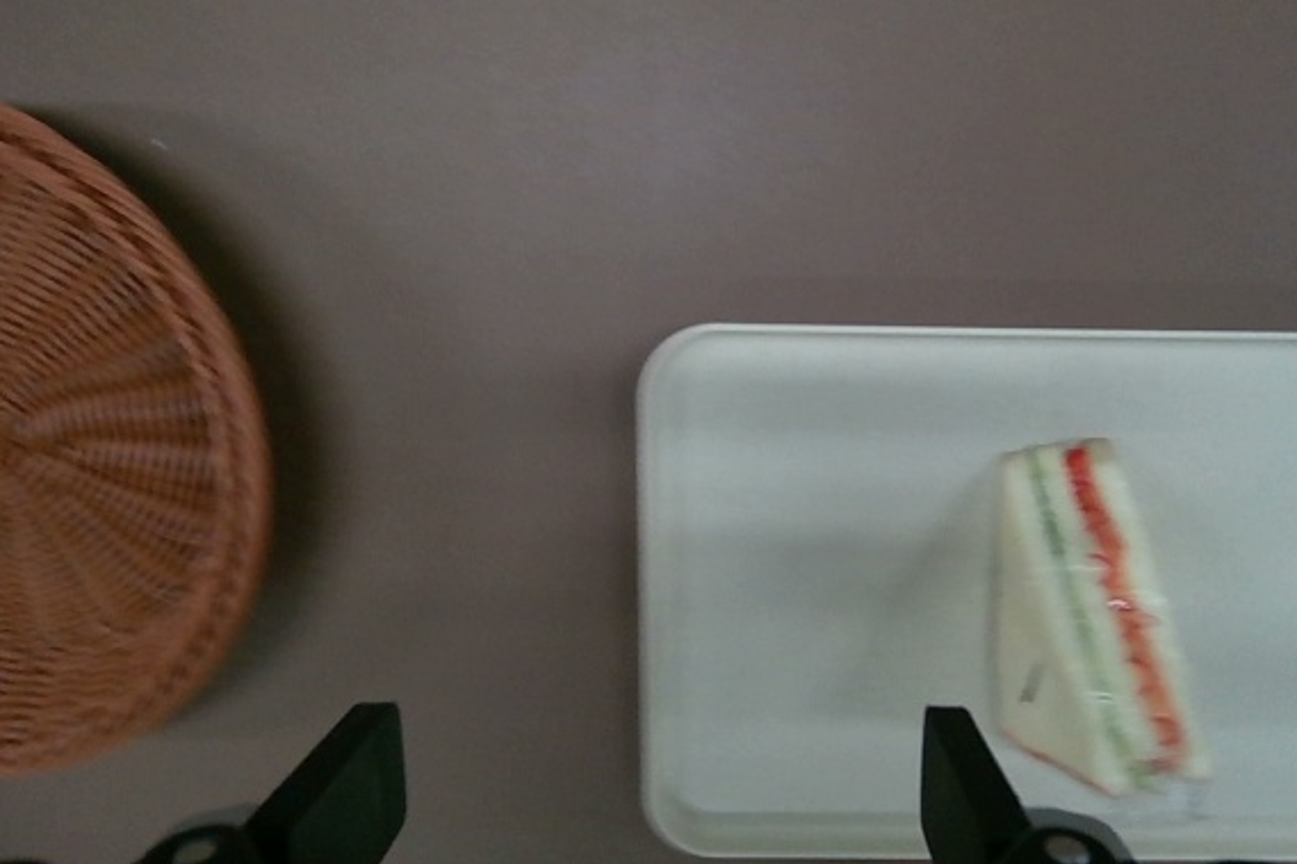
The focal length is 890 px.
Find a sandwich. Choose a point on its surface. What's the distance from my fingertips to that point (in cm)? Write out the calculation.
Where the fingertips would meet: at (670, 717), depth ≈ 16.3 cm
Sandwich: at (1090, 618), depth ≈ 35.0 cm
Forward = object depth - fingertip depth = 35.0 - 16.3 = 18.7 cm
Right of the fingertips ≈ 15.3 cm
Down from the fingertips ≈ 2.1 cm
Total distance = √(forward² + right² + down²) = √(18.7² + 15.3² + 2.1²) = 24.3 cm
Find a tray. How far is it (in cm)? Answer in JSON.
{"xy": [776, 557], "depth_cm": 41.4}
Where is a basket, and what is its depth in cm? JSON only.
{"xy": [103, 445], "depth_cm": 39.0}
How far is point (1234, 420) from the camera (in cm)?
39.8
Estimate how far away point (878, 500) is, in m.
0.408
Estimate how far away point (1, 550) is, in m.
0.398
